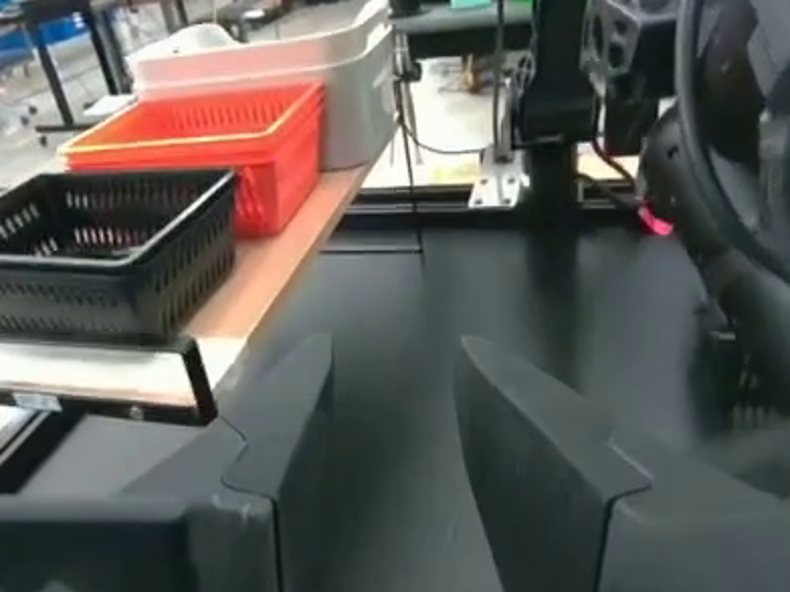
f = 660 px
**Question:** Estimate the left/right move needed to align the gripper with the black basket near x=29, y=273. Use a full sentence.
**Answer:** The left-right offset of the black basket near x=29, y=273 with respect to the end effector is 160mm to the left.

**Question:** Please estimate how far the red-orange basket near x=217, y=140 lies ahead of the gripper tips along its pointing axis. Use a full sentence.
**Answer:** The along-axis distance from the fingertips to the red-orange basket near x=217, y=140 works out to 287mm.

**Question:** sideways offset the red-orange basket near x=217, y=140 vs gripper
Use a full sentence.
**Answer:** The arm's lateral step to align the jaws with the red-orange basket near x=217, y=140 is 82mm to the left.

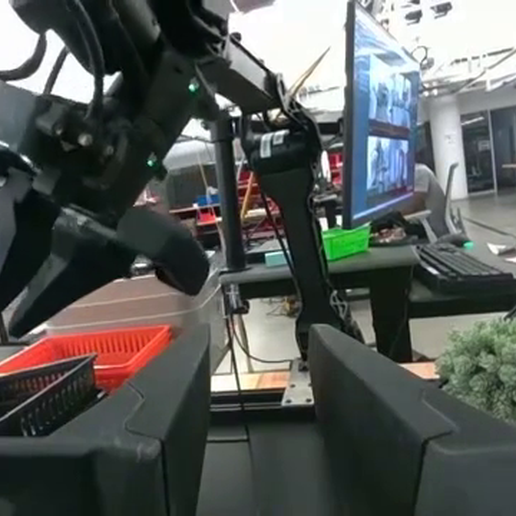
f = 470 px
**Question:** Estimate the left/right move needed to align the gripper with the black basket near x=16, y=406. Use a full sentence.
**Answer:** The left-right offset of the black basket near x=16, y=406 with respect to the end effector is 190mm to the left.

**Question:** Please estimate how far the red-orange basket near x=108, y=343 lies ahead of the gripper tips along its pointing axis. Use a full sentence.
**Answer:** The along-axis distance from the fingertips to the red-orange basket near x=108, y=343 works out to 346mm.

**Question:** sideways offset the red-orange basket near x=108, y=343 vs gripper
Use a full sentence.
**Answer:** The arm's lateral step to align the jaws with the red-orange basket near x=108, y=343 is 132mm to the left.

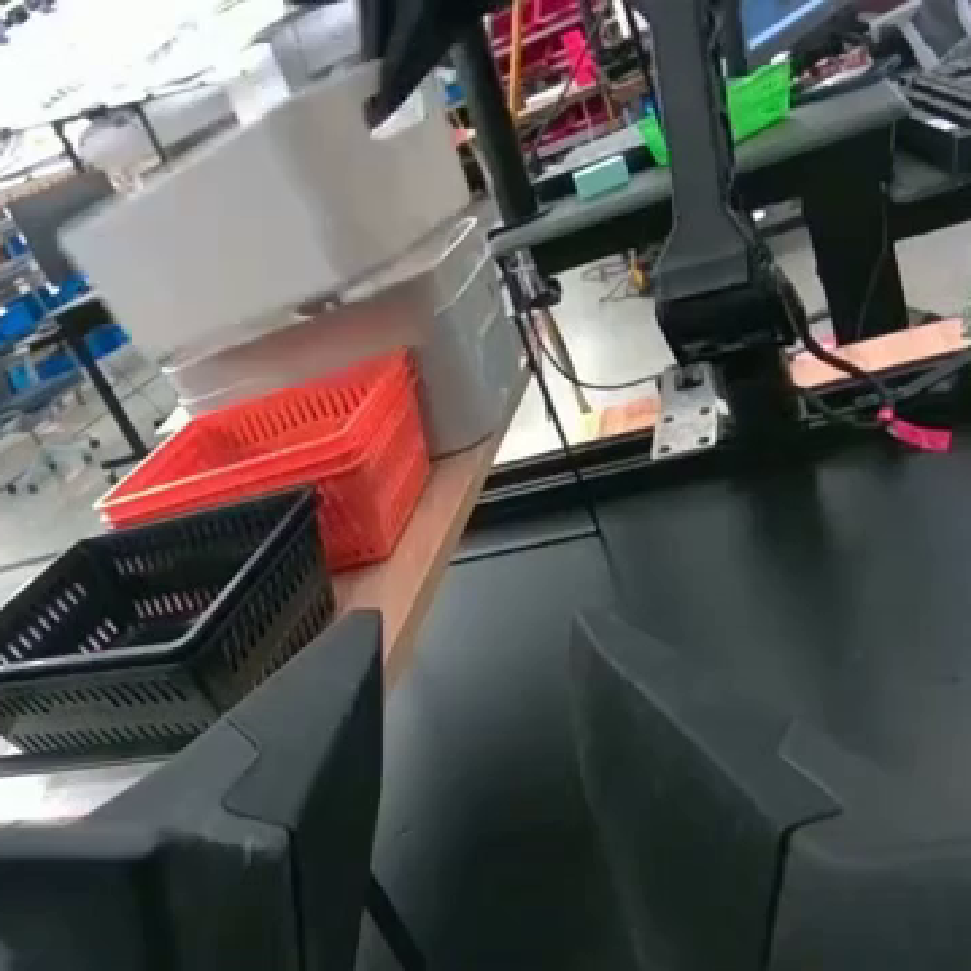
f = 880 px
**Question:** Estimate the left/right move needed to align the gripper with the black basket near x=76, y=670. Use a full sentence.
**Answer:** The left-right offset of the black basket near x=76, y=670 with respect to the end effector is 132mm to the left.

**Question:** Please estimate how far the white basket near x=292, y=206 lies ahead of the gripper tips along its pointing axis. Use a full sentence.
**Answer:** The along-axis distance from the fingertips to the white basket near x=292, y=206 works out to 335mm.

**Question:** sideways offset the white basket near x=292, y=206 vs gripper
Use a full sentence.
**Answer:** The arm's lateral step to align the jaws with the white basket near x=292, y=206 is 61mm to the left.

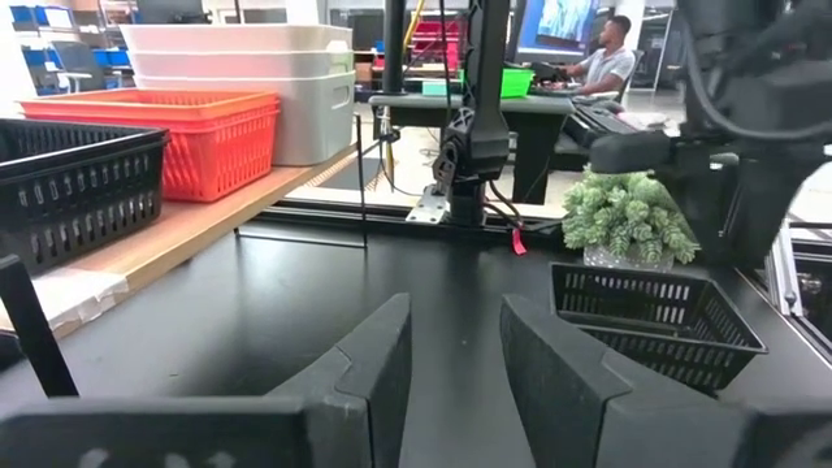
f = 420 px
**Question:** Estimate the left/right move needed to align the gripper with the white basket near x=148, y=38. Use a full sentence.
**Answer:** The left-right offset of the white basket near x=148, y=38 with respect to the end effector is 255mm to the left.

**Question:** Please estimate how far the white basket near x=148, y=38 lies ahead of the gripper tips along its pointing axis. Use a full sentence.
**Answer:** The along-axis distance from the fingertips to the white basket near x=148, y=38 works out to 317mm.

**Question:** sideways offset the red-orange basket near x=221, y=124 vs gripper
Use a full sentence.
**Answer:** The arm's lateral step to align the jaws with the red-orange basket near x=221, y=124 is 153mm to the left.

